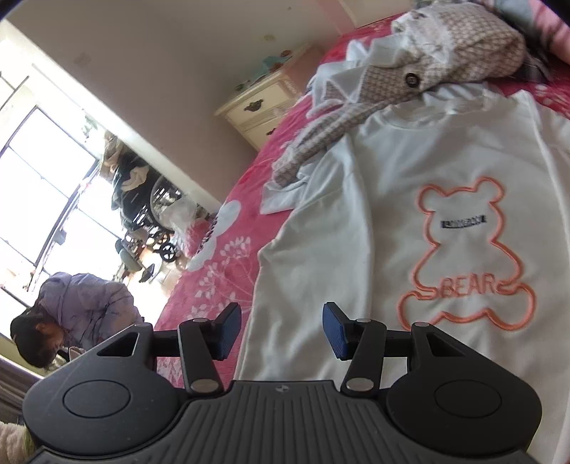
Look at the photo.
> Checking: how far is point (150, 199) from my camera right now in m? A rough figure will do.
I'd estimate 1.67 m.
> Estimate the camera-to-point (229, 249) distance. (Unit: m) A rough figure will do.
Close to 0.49 m.
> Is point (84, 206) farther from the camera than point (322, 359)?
Yes.
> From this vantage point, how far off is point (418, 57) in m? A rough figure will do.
Somewhere near 0.33 m.
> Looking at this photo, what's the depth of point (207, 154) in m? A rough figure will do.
It's roughly 1.49 m from the lens.
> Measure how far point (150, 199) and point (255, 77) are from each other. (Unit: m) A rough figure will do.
Roughly 1.07 m in a straight line.
